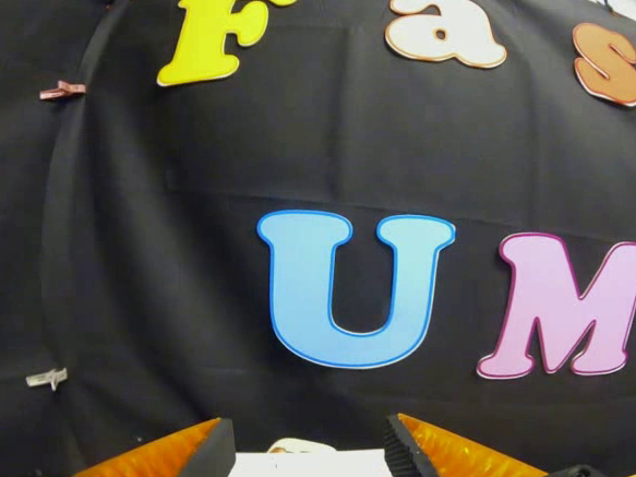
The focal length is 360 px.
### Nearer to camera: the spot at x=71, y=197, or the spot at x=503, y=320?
the spot at x=503, y=320

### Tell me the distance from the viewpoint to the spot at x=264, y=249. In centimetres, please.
58.2 centimetres

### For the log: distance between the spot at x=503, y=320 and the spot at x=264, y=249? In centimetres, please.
43.3 centimetres

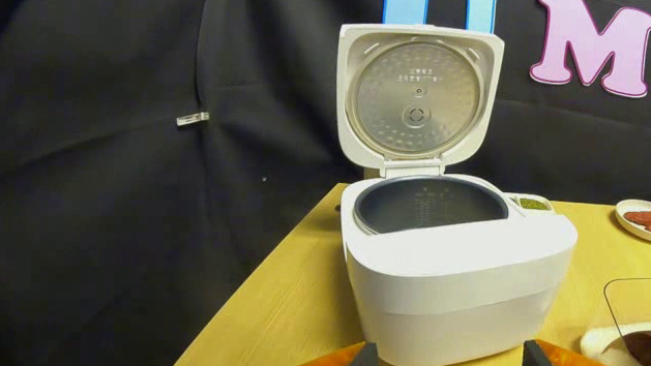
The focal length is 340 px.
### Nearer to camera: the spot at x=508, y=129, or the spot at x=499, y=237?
the spot at x=499, y=237

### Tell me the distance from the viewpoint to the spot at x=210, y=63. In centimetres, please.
85.9 centimetres

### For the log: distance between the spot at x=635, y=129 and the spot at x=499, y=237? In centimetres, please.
75.6 centimetres

